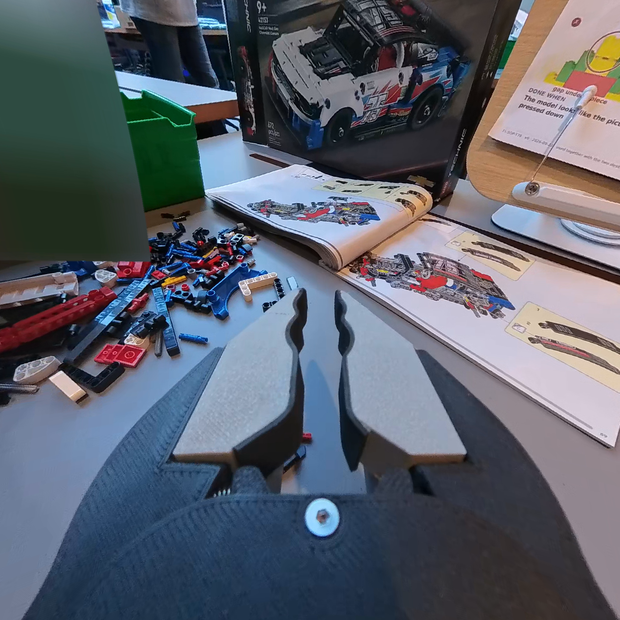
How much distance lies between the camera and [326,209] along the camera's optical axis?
365 mm

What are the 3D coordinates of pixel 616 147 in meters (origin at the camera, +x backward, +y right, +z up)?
(-0.252, 0.276, 0.146)

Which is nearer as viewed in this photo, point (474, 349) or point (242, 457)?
point (242, 457)

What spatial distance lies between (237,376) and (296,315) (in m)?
0.037

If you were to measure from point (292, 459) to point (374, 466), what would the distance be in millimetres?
112

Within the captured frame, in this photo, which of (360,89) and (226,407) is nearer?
(226,407)

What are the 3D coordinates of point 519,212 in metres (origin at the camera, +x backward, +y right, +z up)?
(-0.401, 0.298, 0.138)

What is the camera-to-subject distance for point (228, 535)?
0.153 ft

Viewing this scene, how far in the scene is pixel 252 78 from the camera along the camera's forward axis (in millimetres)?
551

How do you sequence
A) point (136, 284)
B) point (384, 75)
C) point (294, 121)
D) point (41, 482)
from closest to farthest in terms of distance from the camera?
point (41, 482) → point (136, 284) → point (384, 75) → point (294, 121)

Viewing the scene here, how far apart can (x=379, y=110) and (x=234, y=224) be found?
27.1 cm

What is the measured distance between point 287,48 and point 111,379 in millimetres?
549

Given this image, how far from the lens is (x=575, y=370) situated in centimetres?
21.1

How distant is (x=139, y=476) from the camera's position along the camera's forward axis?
0.059 m

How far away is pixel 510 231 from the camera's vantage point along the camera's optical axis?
1.214 ft

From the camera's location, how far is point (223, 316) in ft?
0.833

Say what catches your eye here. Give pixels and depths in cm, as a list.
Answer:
- open booklet (460, 311): 25.8 cm
- gray table (72, 459): 17.4 cm

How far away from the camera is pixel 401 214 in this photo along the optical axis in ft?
1.129
